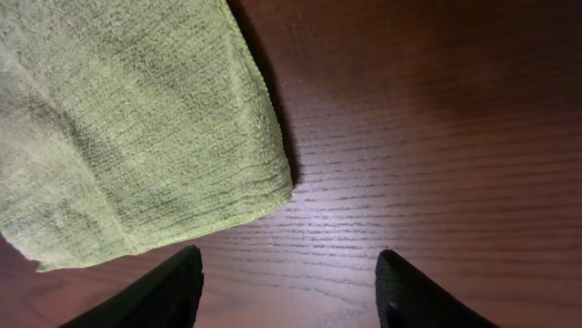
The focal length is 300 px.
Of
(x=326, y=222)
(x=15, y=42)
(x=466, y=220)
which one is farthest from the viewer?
(x=15, y=42)

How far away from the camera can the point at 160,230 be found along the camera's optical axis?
0.638ft

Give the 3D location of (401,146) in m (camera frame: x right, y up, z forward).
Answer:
(0.053, 0.008, 0.139)

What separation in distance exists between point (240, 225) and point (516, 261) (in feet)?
0.488

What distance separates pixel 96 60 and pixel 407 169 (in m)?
0.184

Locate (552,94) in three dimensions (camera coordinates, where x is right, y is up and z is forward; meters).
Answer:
(0.102, 0.026, 0.113)

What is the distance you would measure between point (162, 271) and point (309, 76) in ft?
0.339

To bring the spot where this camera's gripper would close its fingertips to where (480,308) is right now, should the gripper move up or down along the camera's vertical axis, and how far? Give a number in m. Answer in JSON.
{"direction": "down", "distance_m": 0.043}

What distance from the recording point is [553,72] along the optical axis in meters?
0.111

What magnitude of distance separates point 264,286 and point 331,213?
0.259ft

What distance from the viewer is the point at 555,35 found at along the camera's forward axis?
10.7 centimetres

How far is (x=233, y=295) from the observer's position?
21.5 centimetres

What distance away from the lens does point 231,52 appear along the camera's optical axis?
0.141m

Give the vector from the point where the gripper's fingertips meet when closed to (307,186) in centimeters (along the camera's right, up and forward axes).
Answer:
(1.1, 2.2, 6.7)

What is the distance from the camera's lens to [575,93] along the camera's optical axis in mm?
111

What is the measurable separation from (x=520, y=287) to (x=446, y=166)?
75 millimetres

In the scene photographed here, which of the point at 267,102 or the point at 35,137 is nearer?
the point at 267,102

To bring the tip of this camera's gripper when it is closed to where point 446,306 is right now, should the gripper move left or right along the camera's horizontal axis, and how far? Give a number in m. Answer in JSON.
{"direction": "right", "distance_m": 0.033}

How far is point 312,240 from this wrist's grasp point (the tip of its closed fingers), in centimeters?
8.2

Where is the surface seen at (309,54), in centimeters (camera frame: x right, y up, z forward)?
(1.0, 5.0, 13.6)

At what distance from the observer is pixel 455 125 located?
128 millimetres

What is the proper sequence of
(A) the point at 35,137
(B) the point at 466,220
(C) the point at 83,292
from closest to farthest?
(B) the point at 466,220 < (A) the point at 35,137 < (C) the point at 83,292

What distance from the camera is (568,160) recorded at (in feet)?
0.392

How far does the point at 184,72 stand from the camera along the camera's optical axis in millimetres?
155

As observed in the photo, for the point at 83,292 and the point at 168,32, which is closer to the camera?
the point at 168,32

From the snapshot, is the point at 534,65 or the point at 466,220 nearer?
the point at 534,65

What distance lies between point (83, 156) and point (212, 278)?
124mm
